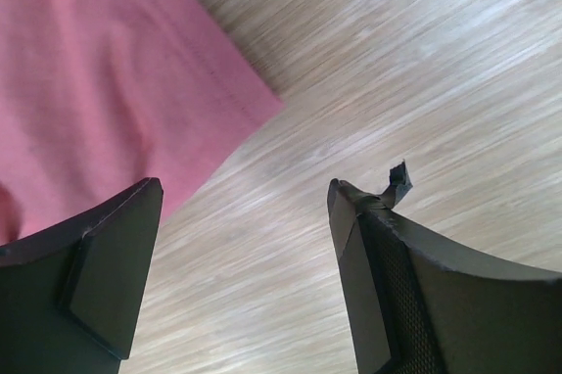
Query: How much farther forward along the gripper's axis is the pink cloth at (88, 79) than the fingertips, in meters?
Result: 0.051 meters
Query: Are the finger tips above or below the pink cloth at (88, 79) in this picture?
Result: Below
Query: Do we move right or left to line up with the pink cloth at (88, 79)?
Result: Left
